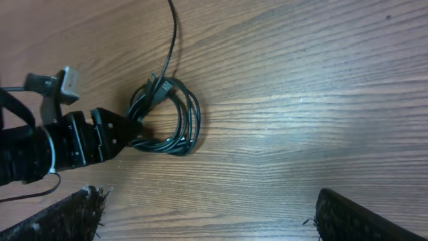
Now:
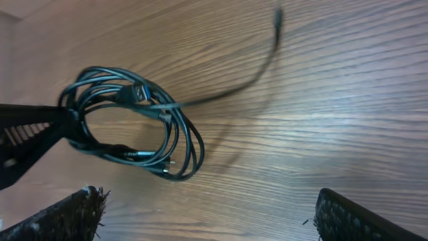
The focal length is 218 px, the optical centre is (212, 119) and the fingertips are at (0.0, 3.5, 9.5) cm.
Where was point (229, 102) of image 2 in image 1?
[195, 91]
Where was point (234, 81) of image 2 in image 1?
[198, 70]
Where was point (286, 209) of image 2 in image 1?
[254, 187]
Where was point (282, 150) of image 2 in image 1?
[247, 132]
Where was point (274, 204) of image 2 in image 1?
[243, 184]
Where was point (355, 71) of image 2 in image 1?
[305, 53]
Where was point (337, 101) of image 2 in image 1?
[292, 82]
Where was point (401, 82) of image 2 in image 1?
[343, 61]
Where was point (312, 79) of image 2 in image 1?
[269, 64]
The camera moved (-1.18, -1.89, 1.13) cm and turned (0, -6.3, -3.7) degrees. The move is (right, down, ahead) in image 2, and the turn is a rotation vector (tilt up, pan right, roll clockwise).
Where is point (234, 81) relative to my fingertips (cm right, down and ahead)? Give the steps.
Match in image 1: (198, 70)
Lens distortion: small
Corrected for the turn = (198, 70) rotated by (0, 6.3, 3.7) degrees = (225, 70)
Shift in y = 70 − 81 = -11 px
Pixels from centre = 70 − 119 = -49 px
Depth = (focal length × move down − pixels from centre × move ahead) ÷ shift = (218 × (-1.89) − (-49) × 1.13) ÷ (-11) = (-412.02 − (-55.37)) ÷ (-11) = -356.65 ÷ (-11) = 32.4 cm
Right of the camera = (x − centre x) × depth ÷ focal length = (234 − 212) × 32.4 ÷ 218 = 3.3 cm
Down from the camera = (y − centre y) × depth ÷ focal length = (81 − 119) × 32.4 ÷ 218 = -5.6 cm
From the fingertips = (right, down, depth) − fingertips = (3.3, -5.6, 32.4) − (0.0, 3.5, 9.5) = (3.3, -9.1, 22.9) cm
Between the fingers? no
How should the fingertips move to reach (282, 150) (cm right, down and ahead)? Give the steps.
Match in image 1: (247, 132)
Lens distortion: small
Corrected for the turn = (247, 132) rotated by (0, 6.3, 3.7) degrees = (271, 135)
Shift in y = 135 − 150 = -15 px
Pixels from centre = 135 − 119 = 16 px
Depth = (focal length × move down − pixels from centre × move ahead) ÷ shift = (218 × (-1.89) − 16 × 1.13) ÷ (-15) = (-412.02 − 18.08) ÷ (-15) = -430.1 ÷ (-15) = 28.7 cm
Right of the camera = (x − centre x) × depth ÷ focal length = (282 − 212) × 28.7 ÷ 218 = 9.2 cm
Down from the camera = (y − centre y) × depth ÷ focal length = (150 − 119) × 28.7 ÷ 218 = 4.1 cm
From the fingertips = (right, down, depth) − fingertips = (9.2, 4.1, 28.7) − (0.0, 3.5, 9.5) = (9.2, 0.6, 19.2) cm
Between the fingers? no
